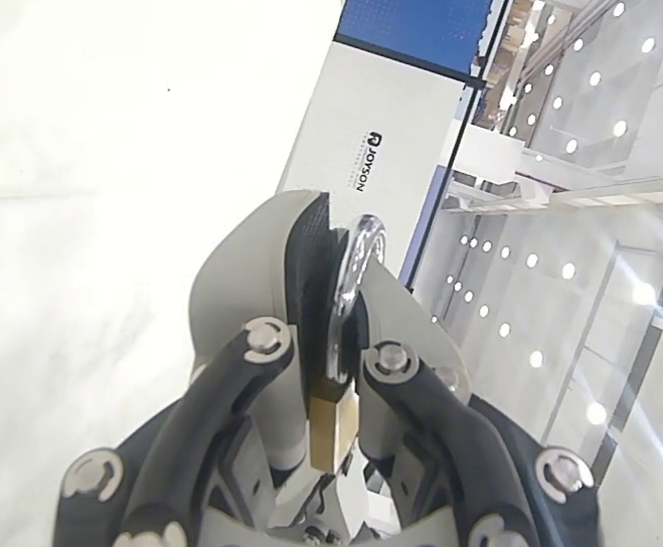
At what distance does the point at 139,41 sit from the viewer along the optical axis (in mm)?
238

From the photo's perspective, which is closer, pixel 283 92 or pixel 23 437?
pixel 23 437

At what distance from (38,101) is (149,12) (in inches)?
3.19

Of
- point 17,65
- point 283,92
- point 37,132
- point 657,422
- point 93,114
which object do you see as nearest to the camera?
point 17,65

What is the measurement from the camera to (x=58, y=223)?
9.37 inches

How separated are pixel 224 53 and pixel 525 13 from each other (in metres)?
6.527

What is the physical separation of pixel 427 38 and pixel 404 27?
0.155 meters

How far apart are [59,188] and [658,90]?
541.5 cm

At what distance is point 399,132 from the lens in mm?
2953

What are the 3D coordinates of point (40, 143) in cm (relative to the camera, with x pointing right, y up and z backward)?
(-12.5, 5.6, -20.2)

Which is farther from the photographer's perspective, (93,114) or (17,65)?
(93,114)

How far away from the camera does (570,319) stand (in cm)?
519.9

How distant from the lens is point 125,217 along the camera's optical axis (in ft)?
0.987

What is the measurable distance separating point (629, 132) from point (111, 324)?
5.458 m

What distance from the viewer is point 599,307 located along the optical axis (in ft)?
15.964

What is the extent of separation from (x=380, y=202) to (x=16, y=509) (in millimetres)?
2842

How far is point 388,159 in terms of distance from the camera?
299.3cm

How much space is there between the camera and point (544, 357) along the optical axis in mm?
5524

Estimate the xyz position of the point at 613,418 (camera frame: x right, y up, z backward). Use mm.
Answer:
(2712, -1404, -4600)

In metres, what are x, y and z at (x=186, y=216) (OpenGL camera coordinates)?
(-0.121, 0.047, -0.401)

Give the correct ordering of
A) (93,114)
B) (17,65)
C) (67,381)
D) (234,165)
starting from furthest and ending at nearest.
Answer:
(234,165) → (67,381) → (93,114) → (17,65)

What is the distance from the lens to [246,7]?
13.54 inches

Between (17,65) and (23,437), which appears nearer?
(17,65)
